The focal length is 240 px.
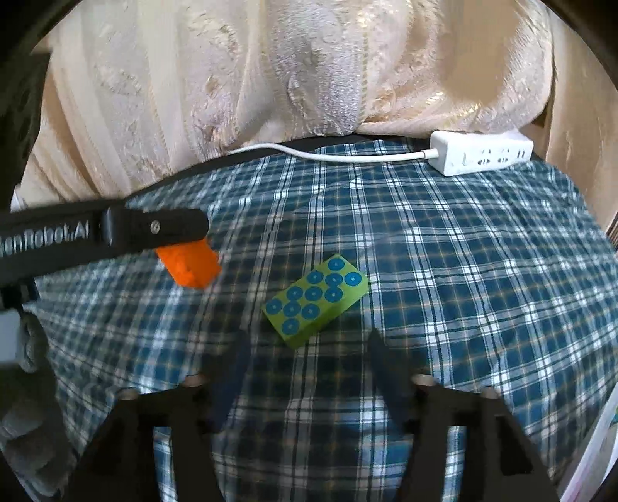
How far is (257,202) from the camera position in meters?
0.232

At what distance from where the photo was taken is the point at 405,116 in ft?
0.756

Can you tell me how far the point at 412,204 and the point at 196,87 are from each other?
316 millimetres

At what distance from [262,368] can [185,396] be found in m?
0.065

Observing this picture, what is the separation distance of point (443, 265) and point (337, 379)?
0.342 feet

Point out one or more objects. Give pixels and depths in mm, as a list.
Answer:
- cream patterned curtain [270,77]: 196 mm
- white power strip [481,153]: 191 mm

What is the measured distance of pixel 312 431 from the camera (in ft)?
0.333

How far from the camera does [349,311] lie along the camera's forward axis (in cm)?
14.1

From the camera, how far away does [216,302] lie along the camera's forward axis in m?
0.163

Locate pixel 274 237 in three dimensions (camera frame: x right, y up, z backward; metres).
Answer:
(-0.030, 0.028, -0.194)

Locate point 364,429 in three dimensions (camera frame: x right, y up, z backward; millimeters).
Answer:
(27, -79, -98)

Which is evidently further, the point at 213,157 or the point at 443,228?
the point at 213,157

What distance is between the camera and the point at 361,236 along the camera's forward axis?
0.583ft

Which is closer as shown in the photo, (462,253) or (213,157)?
(462,253)

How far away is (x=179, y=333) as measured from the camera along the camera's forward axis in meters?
0.151

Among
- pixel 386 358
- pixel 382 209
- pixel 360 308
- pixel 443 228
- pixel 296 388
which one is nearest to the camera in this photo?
pixel 386 358

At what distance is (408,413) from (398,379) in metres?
0.016

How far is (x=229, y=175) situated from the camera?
29.0 cm
